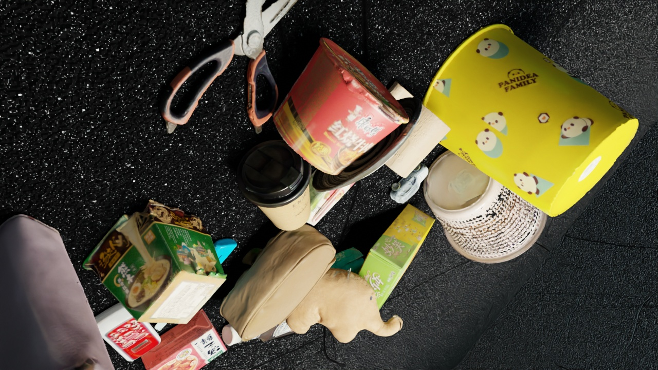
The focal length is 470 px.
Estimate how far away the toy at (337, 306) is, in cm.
86.3
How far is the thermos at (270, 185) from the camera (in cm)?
62.4
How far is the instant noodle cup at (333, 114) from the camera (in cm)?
55.8
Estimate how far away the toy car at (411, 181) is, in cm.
90.8
